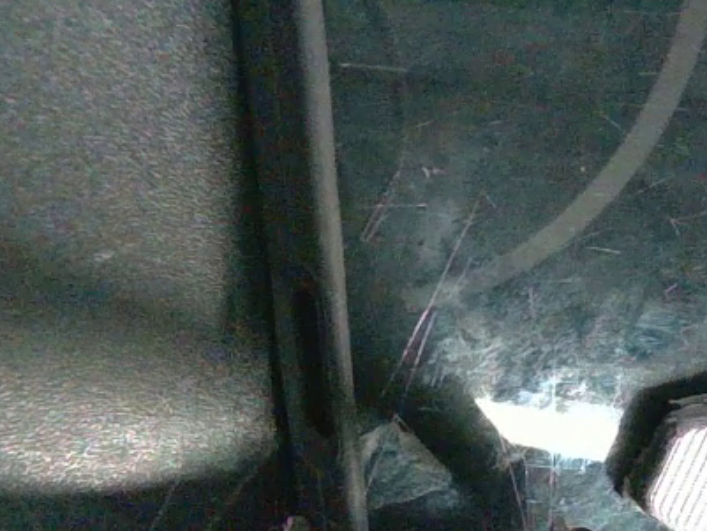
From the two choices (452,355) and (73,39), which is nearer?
(73,39)

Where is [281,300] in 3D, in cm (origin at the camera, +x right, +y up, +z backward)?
(-0.9, -0.4, -8.5)

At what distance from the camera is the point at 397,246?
83 millimetres

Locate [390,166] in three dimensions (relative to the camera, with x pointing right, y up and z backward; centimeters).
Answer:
(0.4, 1.1, -8.0)

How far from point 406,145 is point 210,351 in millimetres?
32

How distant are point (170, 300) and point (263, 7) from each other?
3.2cm

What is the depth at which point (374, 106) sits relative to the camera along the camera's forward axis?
0.078 m

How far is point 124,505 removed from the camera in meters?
0.075

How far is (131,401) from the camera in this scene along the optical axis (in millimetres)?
74

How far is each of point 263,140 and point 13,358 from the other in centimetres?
3.4

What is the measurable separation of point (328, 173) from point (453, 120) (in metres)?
0.016

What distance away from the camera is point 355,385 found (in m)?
0.085

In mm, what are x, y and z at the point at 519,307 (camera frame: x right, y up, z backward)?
(22, -6, -90)

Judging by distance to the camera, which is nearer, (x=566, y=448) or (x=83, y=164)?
(x=83, y=164)

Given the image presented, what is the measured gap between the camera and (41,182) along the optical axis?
6.4 cm

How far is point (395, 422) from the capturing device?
0.088 metres

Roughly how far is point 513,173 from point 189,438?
49 millimetres

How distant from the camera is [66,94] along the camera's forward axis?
0.065 meters

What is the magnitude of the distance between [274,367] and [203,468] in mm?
15

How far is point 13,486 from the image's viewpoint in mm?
66
